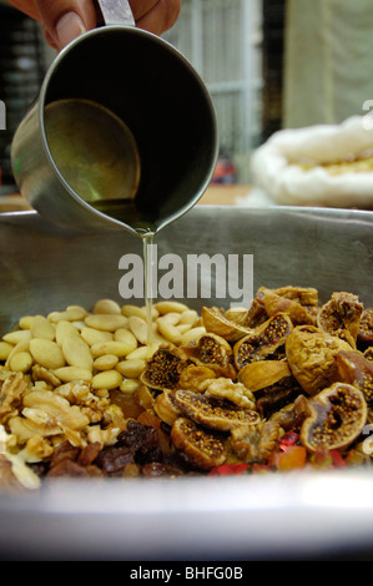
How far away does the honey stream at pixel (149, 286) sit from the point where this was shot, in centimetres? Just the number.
42.0
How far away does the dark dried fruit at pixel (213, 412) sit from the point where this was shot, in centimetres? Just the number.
34.2
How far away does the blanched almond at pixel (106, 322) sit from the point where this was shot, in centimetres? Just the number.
43.3
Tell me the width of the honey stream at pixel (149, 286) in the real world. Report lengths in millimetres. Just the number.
4
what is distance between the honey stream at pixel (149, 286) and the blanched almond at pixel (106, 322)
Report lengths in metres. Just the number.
0.033
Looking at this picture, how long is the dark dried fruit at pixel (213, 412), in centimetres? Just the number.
3.5
